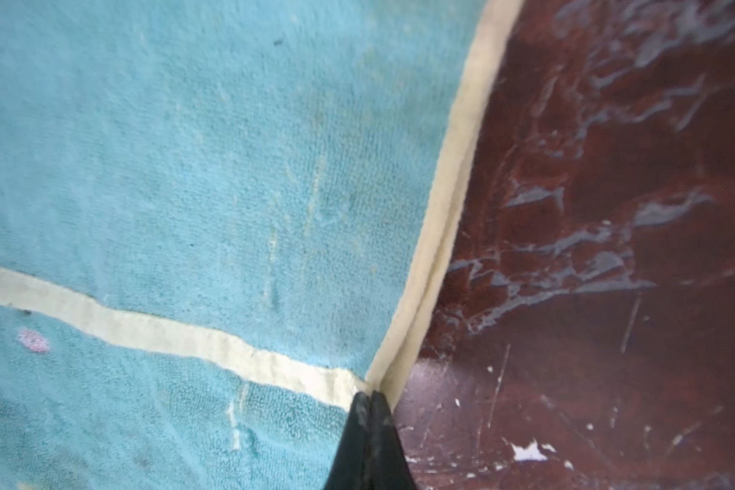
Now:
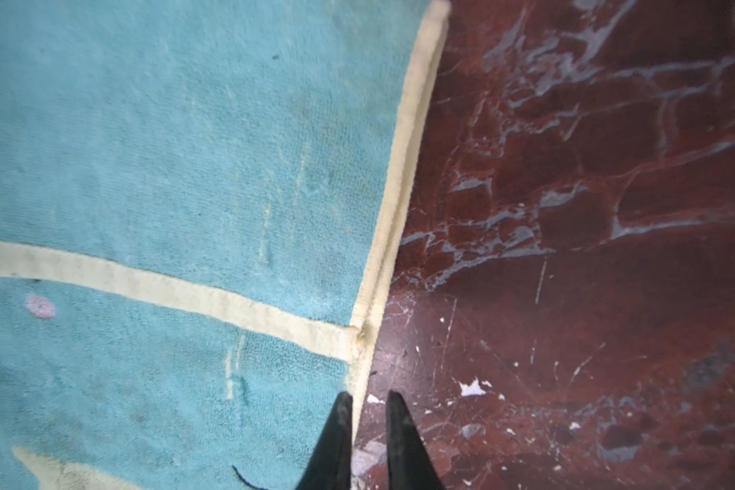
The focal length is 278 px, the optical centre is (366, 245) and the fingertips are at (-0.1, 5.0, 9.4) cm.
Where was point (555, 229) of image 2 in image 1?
[656, 255]
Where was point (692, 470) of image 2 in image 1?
out of view
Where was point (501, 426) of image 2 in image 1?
out of view
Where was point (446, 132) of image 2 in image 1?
[498, 126]
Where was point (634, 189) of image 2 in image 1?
out of view
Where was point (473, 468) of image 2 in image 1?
out of view
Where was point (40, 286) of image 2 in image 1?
[31, 319]
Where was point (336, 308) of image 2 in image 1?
[358, 355]
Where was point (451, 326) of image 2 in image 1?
[502, 377]
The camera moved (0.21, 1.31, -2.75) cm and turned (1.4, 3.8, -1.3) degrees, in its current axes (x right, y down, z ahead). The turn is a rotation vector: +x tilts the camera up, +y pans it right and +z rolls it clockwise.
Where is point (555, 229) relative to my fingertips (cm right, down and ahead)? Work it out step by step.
Same point in image 1: (656, 255)
Lens distortion: small
Corrected for the turn = (656, 255) rotated by (-1.4, -3.8, 1.3) degrees = (620, 267)
Shift in x = 620 - 555 = 65 px
Pixels from centre = 620 - 366 = 254 px
Depth = (focal length · move right - pixels from centre · move ahead) / shift = (278 · 0.21 - 254 · (-2.75)) / 65 = (58.38 - (-698.5)) / 65 = 756.88 / 65 = 11.6 cm
Right of the camera = (x - centre x) · depth / focal length = (555 - 366) · 11.6 / 278 = 7.9 cm
Down from the camera = (y - centre y) · depth / focal length = (229 - 245) · 11.6 / 278 = -0.7 cm
From the fingertips = (right, down, depth) - fingertips = (7.9, -0.7, 11.6) - (-0.1, 5.0, 9.4) = (8.0, -5.7, 2.2) cm
Between the fingers? no
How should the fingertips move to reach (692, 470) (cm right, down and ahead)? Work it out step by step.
Same point in image 1: out of view, so can't triangulate
Depth by eye ≈ 13.3 cm
Right of the camera ≈ 15.7 cm
Down from the camera ≈ 10.1 cm
From the fingertips = (right, down, depth) - fingertips = (15.7, 10.1, 13.3) - (-0.1, 5.0, 9.4) = (15.8, 5.1, 3.9) cm
Between the fingers? no
